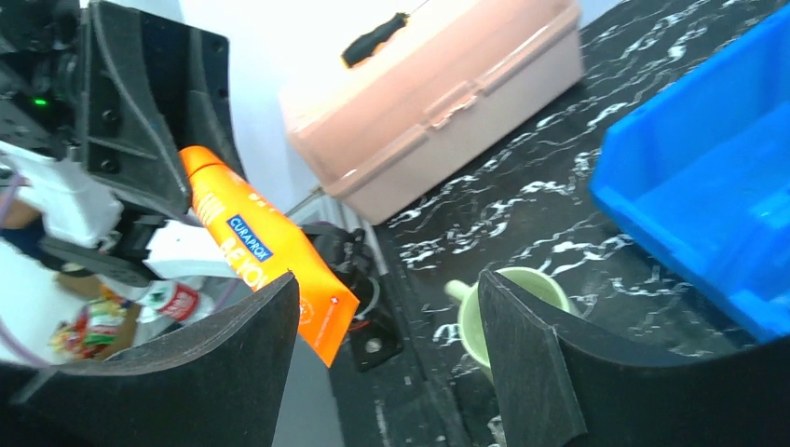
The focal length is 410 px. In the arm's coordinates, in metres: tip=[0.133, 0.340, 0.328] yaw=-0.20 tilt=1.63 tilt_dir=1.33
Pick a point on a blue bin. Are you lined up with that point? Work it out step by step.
Blue bin: pixel (689, 185)
Spot straight below the gripper: below the picture
Offset right in the picture ≈ 0.204 m
Offset up in the picture ≈ 0.234 m
Picture right, in the arm's axes = (cos(yaw), sin(yaw)) = (cos(-0.20), sin(-0.20)) = (0.980, -0.199)
Picture up, in the arm's axes = (-sin(yaw), cos(yaw)) = (0.199, 0.980)
Move = offset right × picture right + offset up × picture up = 0.204 × (0.980, -0.199) + 0.234 × (0.199, 0.980) = (0.246, 0.189) m
New position = tip + move = (0.133, 0.340) + (0.246, 0.189) = (0.379, 0.529) m
Distance to move = √(0.246² + 0.189²) = 0.310 m
Lined up (within 0.02 m)? 0.310 ≥ 0.02, so no
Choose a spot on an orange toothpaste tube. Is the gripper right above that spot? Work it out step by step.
Orange toothpaste tube: pixel (267, 249)
Spot straight below the gripper: below the picture
Offset right in the picture ≈ -0.058 m
Offset up in the picture ≈ 0.036 m
Picture right, in the arm's axes = (cos(yaw), sin(yaw)) = (cos(-0.20), sin(-0.20)) = (0.980, -0.199)
Picture up, in the arm's axes = (-sin(yaw), cos(yaw)) = (0.199, 0.980)
Move = offset right × picture right + offset up × picture up = -0.058 × (0.980, -0.199) + 0.036 × (0.199, 0.980) = (-0.050, 0.047) m
New position = tip + move = (0.133, 0.340) + (-0.050, 0.047) = (0.083, 0.387) m
Distance to move = √((-0.050)² + 0.047²) = 0.069 m
Lined up (within 0.02 m)? 0.069 ≥ 0.02, so no
